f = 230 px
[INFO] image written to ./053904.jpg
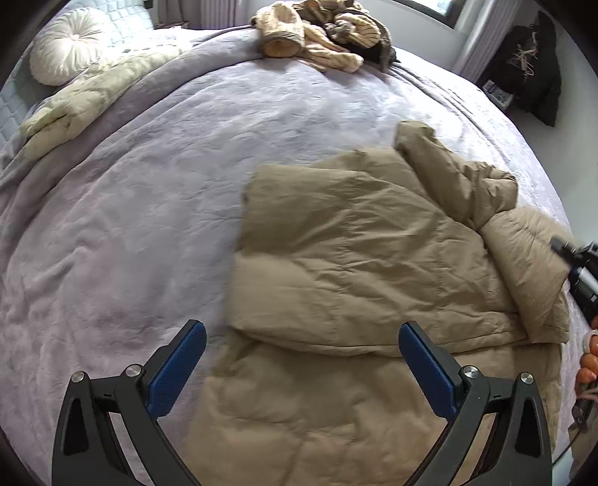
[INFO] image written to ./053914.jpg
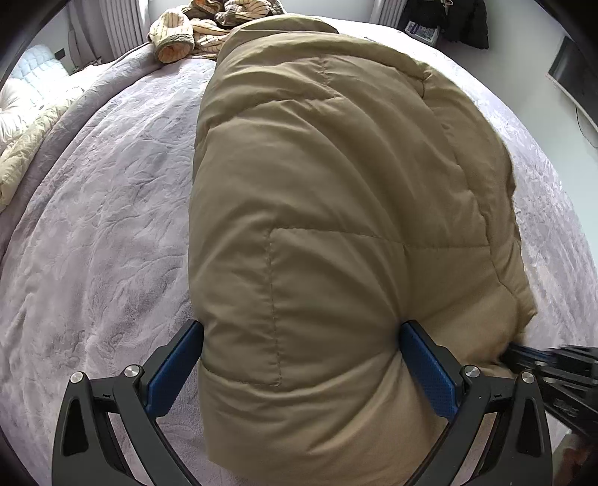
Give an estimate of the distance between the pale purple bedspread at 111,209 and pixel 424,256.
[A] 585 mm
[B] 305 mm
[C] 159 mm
B
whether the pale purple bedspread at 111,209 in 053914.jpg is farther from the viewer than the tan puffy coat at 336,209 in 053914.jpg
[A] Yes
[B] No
A
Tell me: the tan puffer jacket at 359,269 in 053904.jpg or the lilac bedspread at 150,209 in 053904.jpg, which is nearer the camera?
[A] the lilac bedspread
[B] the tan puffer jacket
B
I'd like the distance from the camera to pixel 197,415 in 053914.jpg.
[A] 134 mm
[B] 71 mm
A
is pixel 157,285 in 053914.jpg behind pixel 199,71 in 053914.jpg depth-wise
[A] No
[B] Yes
A
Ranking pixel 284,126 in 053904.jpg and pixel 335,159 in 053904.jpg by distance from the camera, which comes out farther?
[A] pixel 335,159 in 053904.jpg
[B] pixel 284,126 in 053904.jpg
B
